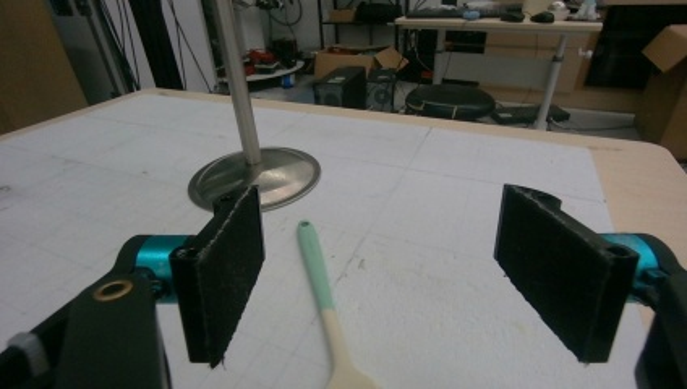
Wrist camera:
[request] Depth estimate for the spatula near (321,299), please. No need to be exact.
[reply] Around 25 centimeters.
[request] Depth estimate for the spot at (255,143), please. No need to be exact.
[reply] Around 38 centimeters.
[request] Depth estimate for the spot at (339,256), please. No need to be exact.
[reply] Around 29 centimeters.
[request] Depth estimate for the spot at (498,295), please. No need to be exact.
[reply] Around 24 centimeters.
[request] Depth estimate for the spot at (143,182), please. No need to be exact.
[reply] Around 41 centimeters.
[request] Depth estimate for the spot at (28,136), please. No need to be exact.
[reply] Around 54 centimeters.
